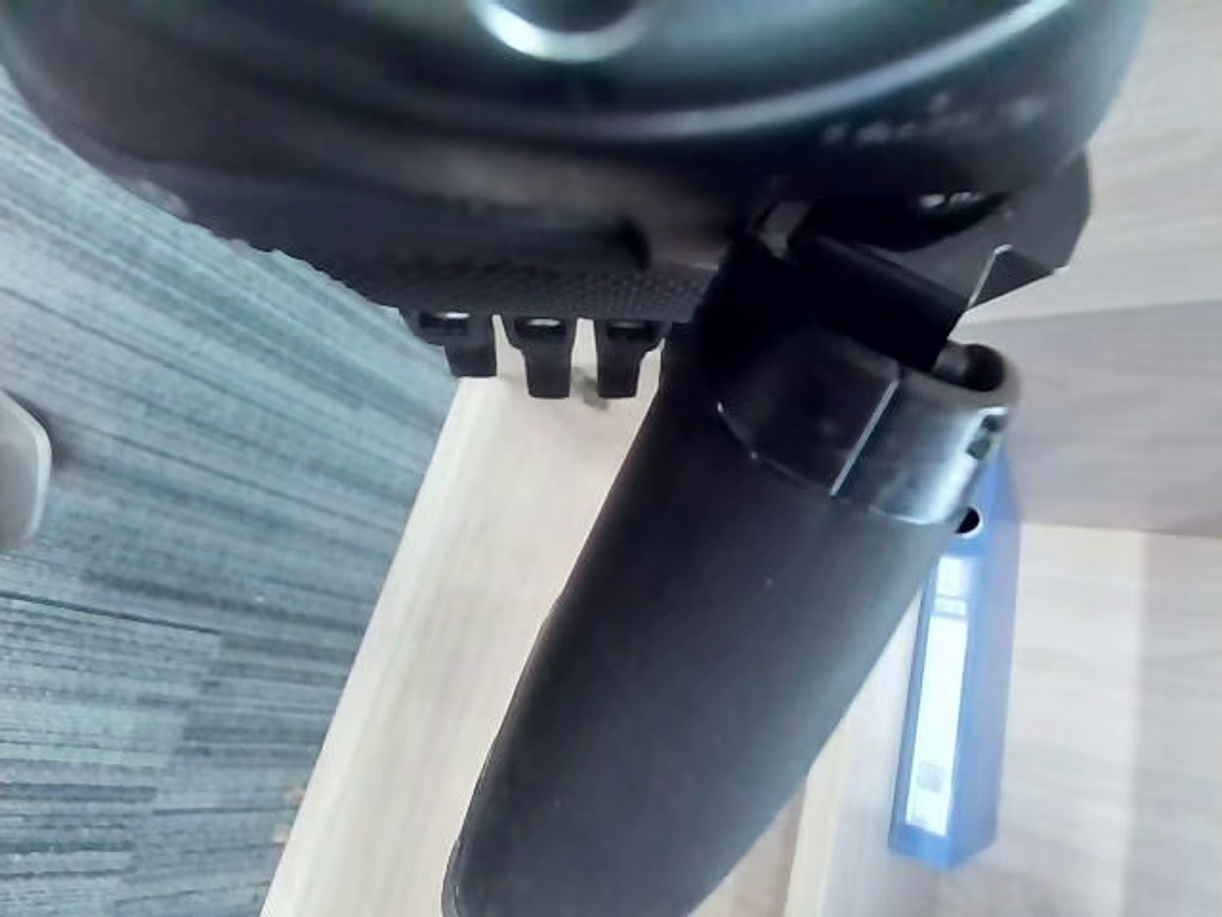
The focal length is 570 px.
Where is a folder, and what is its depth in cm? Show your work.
Position in the image: (955, 707)
Edge pixels: (938, 864), (987, 471)
Size in the image = √((987 − 938)² + (864 − 471)²) = 396 px
Actual size ≈ 26.1 cm
Depth = focal length × actual size ÷ size in the image = 570 × 26.1 ÷ 396 = 37.6 cm
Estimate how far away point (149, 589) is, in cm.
43.4
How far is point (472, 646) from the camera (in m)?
0.591
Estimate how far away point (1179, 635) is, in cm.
48.5
